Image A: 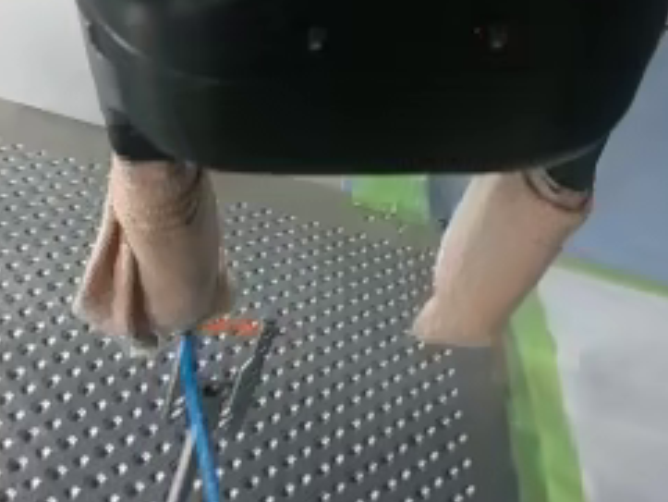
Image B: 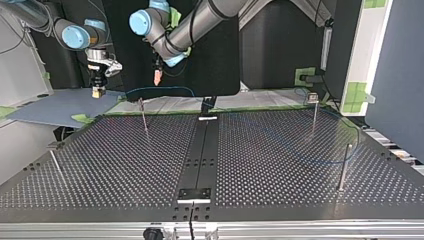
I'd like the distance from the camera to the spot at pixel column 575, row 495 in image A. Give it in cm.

53.5 cm

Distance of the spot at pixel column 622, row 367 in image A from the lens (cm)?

67.3 cm

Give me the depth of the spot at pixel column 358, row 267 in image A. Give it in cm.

67.1 cm

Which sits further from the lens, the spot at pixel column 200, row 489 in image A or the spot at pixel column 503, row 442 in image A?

The spot at pixel column 503, row 442 in image A

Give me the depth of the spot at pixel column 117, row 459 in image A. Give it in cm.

44.6 cm

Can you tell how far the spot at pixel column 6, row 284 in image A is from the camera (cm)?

52.4 cm

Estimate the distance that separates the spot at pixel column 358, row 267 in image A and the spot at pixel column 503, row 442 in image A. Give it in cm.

18.5 cm

